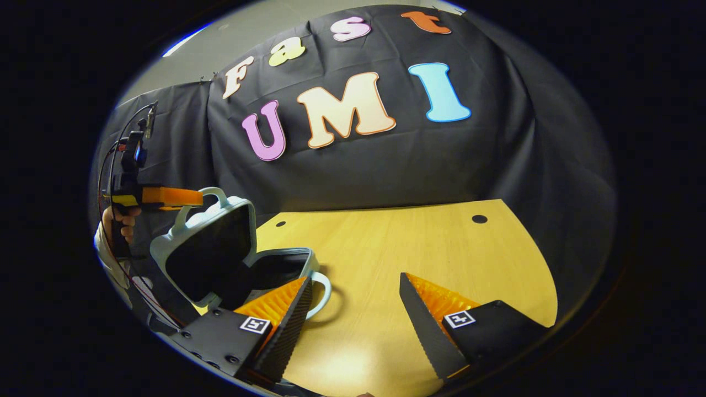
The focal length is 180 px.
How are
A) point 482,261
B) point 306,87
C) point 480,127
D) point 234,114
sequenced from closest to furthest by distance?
point 482,261 → point 480,127 → point 306,87 → point 234,114

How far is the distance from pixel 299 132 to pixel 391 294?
0.730m

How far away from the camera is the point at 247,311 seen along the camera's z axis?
7.6 centimetres

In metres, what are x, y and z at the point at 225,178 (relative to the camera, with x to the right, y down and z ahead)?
(-0.793, -0.172, 0.886)

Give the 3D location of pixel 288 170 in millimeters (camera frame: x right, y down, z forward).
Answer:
(-294, -170, 760)

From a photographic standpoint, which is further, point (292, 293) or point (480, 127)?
point (480, 127)

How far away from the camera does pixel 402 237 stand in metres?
0.521

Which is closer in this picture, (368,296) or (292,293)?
(292,293)

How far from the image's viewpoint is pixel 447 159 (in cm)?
58.0

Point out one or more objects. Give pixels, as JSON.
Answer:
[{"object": "suitcase", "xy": [220, 259]}]

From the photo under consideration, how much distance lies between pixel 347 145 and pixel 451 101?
0.460 meters

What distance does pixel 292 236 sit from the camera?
68.2 centimetres

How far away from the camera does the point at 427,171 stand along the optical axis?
0.621 meters

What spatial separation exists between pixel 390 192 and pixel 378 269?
37.9 cm

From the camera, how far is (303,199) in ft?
2.677

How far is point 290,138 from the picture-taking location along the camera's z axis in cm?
69.1

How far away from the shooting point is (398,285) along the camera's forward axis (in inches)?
13.78

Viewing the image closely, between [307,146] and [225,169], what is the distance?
1.986 ft
